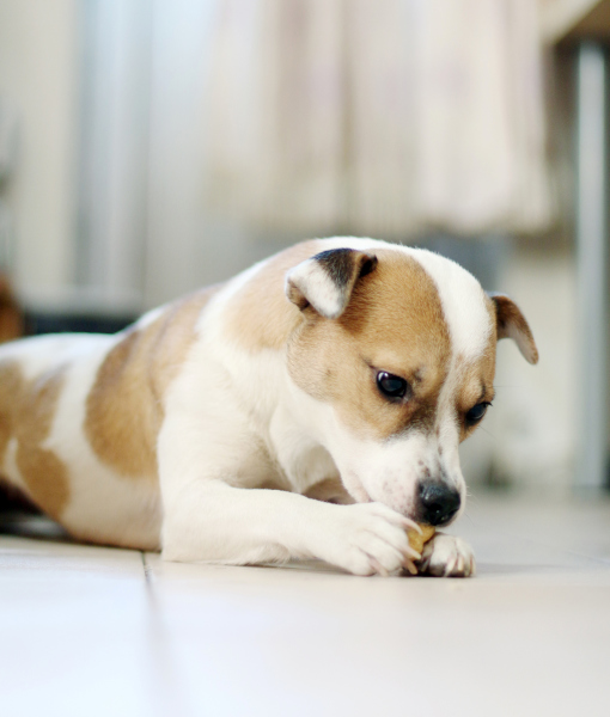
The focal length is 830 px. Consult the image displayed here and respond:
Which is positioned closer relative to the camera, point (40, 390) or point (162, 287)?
point (40, 390)

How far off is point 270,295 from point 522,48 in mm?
2385

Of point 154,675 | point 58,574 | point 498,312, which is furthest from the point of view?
point 498,312

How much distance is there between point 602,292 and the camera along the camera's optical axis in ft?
11.4

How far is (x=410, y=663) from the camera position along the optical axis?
0.69 meters

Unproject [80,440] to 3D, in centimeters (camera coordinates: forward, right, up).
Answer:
(165, -45, -16)

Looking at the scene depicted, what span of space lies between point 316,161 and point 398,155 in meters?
0.35

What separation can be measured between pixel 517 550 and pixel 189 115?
2784mm

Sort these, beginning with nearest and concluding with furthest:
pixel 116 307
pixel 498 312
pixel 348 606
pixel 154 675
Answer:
pixel 154 675, pixel 348 606, pixel 498 312, pixel 116 307

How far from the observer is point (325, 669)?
672mm

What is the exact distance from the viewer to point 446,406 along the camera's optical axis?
1.27m

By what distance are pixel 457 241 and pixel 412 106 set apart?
0.67 metres

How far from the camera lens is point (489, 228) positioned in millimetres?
3369

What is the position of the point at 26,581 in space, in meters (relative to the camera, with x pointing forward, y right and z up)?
(1.07, -0.36, -0.29)

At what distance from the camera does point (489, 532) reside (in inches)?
78.8

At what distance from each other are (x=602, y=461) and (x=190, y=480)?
253 centimetres

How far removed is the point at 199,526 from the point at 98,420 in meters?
0.43

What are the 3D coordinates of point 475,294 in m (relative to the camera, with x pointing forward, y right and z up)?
(1.35, 0.28, 0.10)

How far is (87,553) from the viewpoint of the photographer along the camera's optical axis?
4.77 feet

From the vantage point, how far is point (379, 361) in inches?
50.0

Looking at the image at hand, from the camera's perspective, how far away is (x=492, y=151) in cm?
333

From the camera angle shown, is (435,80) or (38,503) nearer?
(38,503)

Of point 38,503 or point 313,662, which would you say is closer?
point 313,662
